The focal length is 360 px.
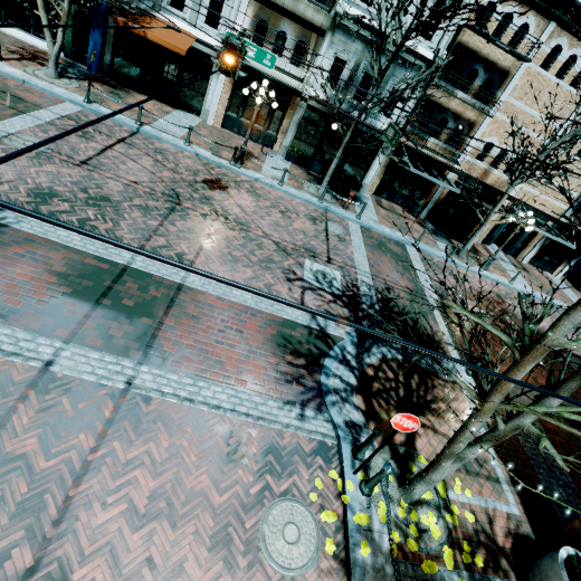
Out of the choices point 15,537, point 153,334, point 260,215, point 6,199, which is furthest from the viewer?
point 260,215

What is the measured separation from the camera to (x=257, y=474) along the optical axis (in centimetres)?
639

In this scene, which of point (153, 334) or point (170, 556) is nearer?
point (170, 556)

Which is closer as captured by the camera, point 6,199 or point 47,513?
point 47,513

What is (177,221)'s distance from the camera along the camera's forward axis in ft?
36.2

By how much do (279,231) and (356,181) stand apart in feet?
29.2

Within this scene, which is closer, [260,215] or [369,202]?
[260,215]

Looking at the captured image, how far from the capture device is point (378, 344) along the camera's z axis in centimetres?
1025

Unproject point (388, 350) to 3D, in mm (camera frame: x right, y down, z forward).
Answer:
(2838, 1689, 10231)

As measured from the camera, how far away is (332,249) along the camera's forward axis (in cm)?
1364

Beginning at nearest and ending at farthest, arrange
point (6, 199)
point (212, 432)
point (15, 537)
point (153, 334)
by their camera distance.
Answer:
point (15, 537) → point (212, 432) → point (153, 334) → point (6, 199)

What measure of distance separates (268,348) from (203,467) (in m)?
3.02

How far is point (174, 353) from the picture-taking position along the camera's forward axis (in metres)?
7.54

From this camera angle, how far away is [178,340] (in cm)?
781

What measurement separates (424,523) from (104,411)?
5.93 metres

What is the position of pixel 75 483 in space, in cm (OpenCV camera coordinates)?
(-295, 264, 541)

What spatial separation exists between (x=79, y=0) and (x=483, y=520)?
20.7 m

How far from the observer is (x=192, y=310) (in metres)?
8.60

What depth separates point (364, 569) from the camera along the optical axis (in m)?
5.77

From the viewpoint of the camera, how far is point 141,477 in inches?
226

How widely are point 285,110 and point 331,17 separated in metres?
4.59

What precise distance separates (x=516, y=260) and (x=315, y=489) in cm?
2222

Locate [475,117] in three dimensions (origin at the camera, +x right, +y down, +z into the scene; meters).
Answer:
(9.81, -9.16, 17.64)
